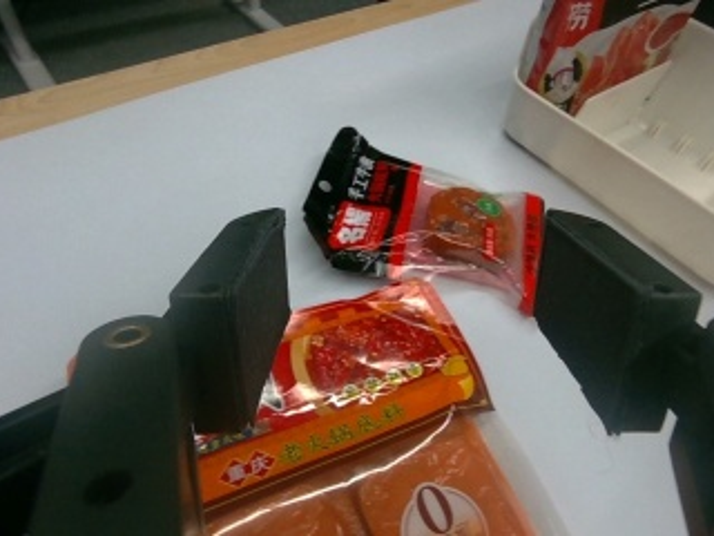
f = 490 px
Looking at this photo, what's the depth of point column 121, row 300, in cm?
26.5 centimeters
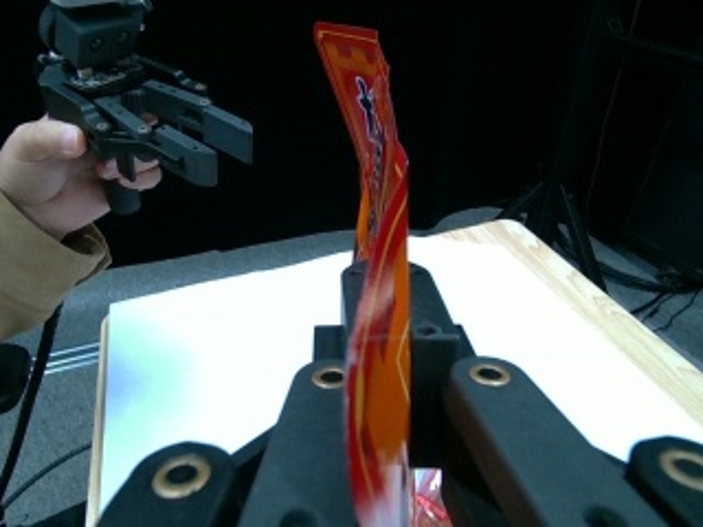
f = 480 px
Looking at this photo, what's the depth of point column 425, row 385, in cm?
7.9 centimeters
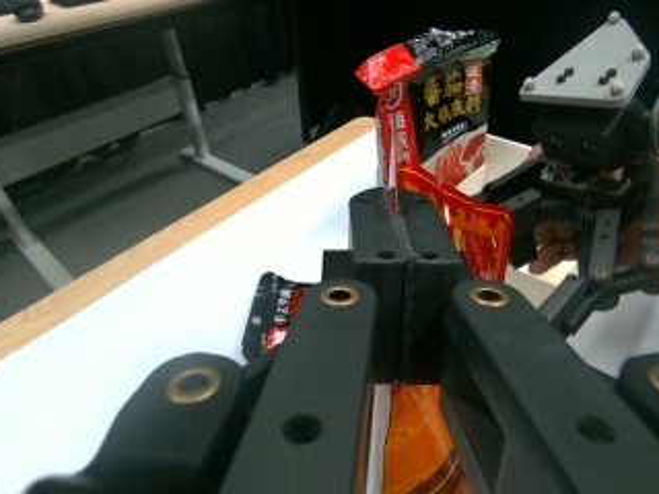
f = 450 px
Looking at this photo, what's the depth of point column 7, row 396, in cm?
39.2 centimeters
